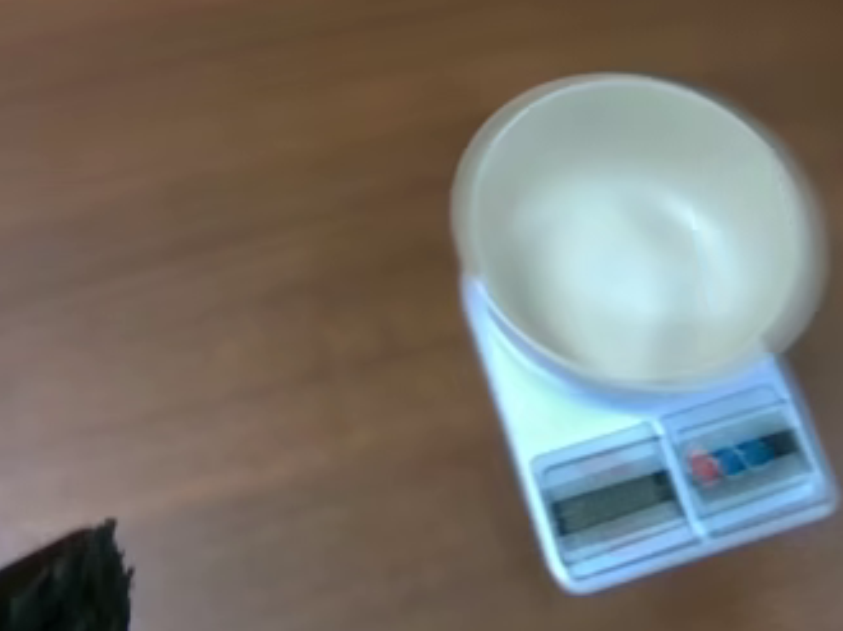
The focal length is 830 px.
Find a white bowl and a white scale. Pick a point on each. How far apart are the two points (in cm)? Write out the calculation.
White bowl: pixel (639, 226), depth: about 45.9 cm
White scale: pixel (668, 476), depth: about 42.2 cm
Offset in the image plane: about 13.0 cm
Depth offset = 45.9 - 42.2 = 3.7 cm
Distance = sqrt(offset in the image plane^2 + depth offset^2) = sqrt(13.0^2 + 3.7^2) = 13.5 cm
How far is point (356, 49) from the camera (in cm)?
54.9
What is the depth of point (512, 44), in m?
0.561
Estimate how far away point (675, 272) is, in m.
0.450
